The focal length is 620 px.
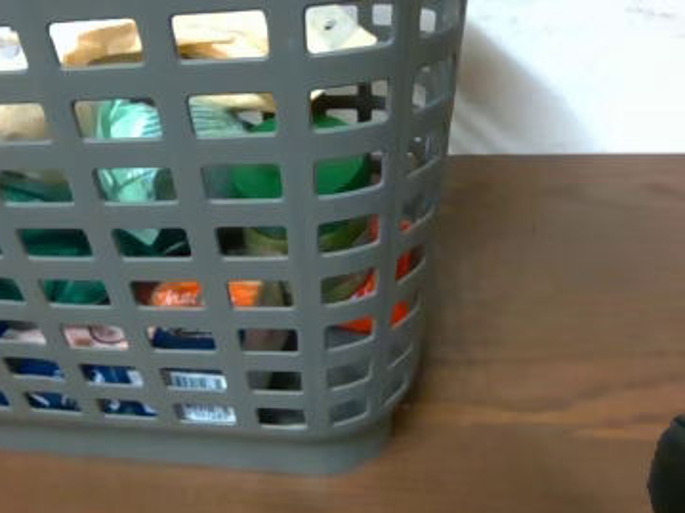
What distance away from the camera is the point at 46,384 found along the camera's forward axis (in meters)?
0.27

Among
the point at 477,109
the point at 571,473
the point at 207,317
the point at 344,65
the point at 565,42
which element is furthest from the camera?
the point at 477,109

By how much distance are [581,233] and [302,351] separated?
31.7 cm

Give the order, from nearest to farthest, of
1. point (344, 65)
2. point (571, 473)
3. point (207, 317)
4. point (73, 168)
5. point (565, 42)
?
point (344, 65)
point (73, 168)
point (207, 317)
point (571, 473)
point (565, 42)

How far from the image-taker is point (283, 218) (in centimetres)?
19.6

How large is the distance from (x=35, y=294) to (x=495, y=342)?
0.848ft

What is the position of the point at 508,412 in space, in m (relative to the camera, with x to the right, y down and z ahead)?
(0.087, 0.082, 0.330)

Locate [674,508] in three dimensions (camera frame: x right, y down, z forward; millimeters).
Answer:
(48, 37, 92)

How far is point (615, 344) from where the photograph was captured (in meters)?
0.37

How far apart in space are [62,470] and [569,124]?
51.3cm

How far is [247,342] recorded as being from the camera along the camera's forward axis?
0.24 metres

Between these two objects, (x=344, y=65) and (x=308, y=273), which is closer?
(x=344, y=65)

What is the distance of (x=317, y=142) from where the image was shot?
18.0 centimetres

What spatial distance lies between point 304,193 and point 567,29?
450mm

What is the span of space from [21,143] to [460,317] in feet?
0.94

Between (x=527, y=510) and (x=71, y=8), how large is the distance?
0.874ft

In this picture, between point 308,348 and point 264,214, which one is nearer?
point 264,214

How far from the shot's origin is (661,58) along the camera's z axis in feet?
1.80

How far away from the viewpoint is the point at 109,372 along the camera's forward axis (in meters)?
0.27

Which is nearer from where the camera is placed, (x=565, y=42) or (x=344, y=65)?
(x=344, y=65)

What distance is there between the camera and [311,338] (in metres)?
0.23

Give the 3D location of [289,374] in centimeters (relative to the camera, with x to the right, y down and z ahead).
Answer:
(-2.4, 5.1, 27.0)

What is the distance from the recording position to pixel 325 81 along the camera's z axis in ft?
0.56
